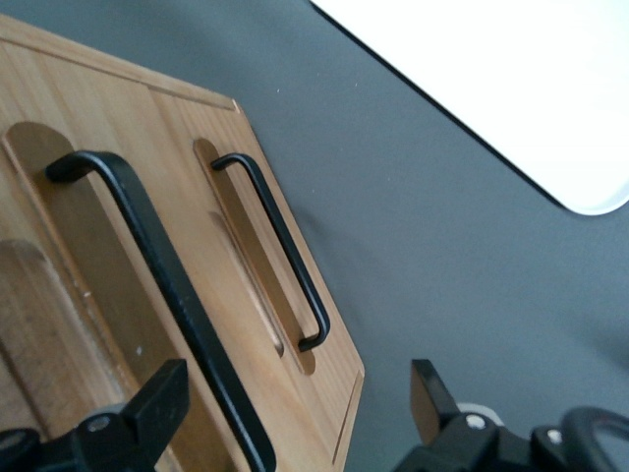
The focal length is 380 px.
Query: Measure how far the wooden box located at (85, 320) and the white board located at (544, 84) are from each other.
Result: 39.3 cm
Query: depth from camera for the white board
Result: 34.0 cm
